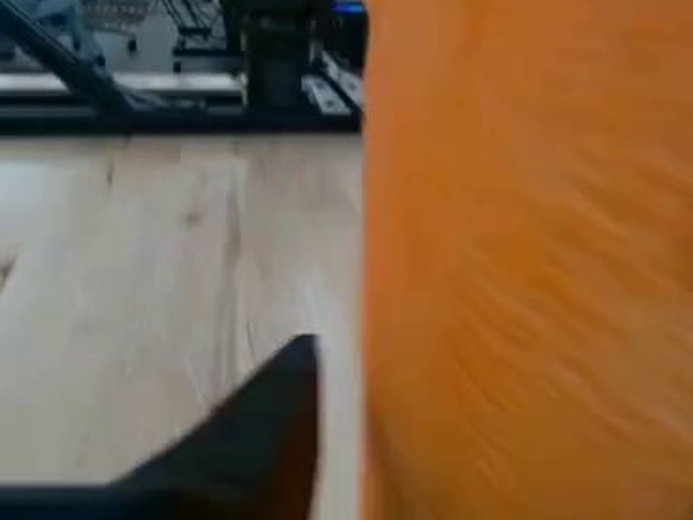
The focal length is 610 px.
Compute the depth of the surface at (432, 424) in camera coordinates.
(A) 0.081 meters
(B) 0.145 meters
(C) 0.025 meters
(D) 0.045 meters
(A)
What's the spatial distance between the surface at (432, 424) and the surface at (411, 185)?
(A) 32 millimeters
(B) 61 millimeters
(A)
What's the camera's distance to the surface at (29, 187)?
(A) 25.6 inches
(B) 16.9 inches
(B)
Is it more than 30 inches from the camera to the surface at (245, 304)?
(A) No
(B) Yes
(A)
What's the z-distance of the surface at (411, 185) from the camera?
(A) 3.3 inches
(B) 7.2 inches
(A)
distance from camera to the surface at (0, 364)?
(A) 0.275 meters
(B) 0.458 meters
(A)
